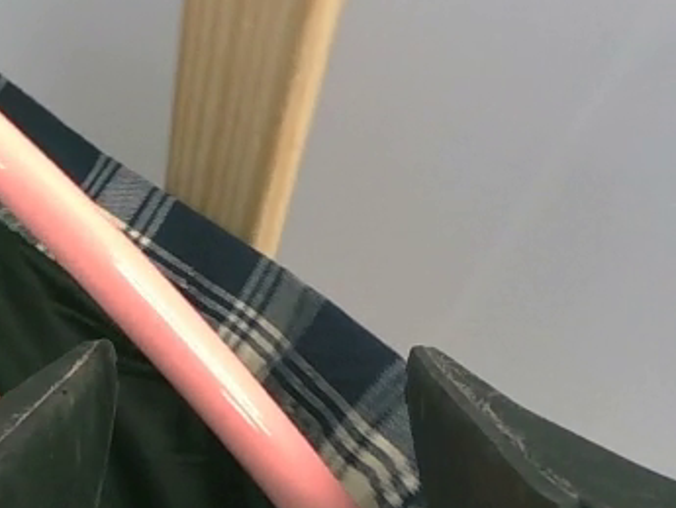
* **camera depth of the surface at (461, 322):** 0.503 m
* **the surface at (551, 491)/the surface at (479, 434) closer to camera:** the surface at (551, 491)
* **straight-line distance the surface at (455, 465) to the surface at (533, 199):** 0.331 m
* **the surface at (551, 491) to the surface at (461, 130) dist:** 0.349 m
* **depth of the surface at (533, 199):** 0.427 m
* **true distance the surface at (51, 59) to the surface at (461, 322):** 0.306 m
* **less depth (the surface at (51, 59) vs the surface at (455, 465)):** the surface at (455, 465)
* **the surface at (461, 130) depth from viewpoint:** 0.416 m
